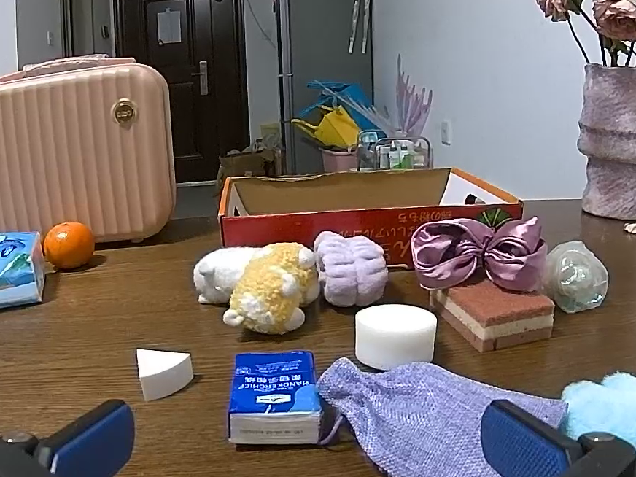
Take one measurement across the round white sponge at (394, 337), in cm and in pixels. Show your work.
Physical size ≈ 5.9 cm
Opposite edges: (355, 337), (435, 337)
Apparent size = 435 − 355 = 80 px
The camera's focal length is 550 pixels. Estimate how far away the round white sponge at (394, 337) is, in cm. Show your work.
Depth = focal length × physical size ÷ apparent size = 550 × 5.9 ÷ 80 = 40.6 cm
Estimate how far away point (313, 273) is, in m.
0.493
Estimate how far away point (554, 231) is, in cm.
72.5
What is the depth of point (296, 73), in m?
3.157
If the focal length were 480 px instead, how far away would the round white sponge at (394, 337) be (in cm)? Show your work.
Depth = focal length × physical size ÷ apparent size = 480 × 5.9 ÷ 80 = 35.4 cm
